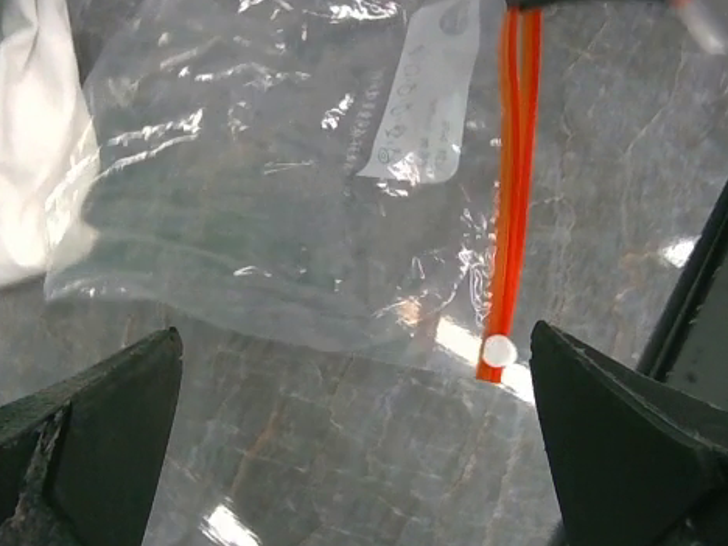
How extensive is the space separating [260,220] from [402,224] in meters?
0.09

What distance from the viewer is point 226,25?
0.43 metres

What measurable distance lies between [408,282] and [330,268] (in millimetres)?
51

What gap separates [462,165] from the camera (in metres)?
0.42

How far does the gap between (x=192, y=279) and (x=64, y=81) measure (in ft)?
0.47

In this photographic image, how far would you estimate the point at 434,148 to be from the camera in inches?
16.63

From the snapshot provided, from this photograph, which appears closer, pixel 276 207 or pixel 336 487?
pixel 336 487

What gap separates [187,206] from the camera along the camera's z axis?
0.39m

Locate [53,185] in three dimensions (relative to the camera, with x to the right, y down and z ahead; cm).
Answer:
(-18.6, -5.2, 36.2)

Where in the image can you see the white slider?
(497,350)

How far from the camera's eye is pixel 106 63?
40.8 cm

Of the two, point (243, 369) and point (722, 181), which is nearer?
point (243, 369)

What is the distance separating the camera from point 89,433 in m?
0.10

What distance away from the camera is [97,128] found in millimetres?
396

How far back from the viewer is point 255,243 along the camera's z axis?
1.282 feet

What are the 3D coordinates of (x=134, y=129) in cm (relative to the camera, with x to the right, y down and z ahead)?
(-15.1, -9.4, 39.9)

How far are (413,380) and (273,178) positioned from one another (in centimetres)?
16.0

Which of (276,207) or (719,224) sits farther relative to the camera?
(719,224)
